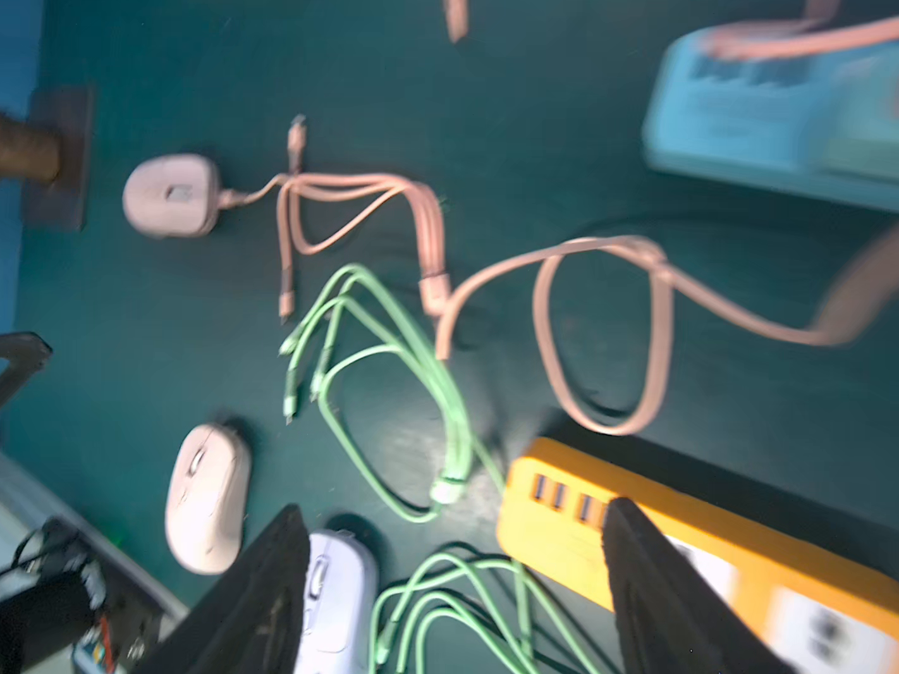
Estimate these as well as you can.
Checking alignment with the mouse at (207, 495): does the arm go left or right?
left
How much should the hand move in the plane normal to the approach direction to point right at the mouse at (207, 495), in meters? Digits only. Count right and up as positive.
(-0.181, -0.182)
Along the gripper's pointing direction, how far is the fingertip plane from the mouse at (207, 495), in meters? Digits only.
0.157
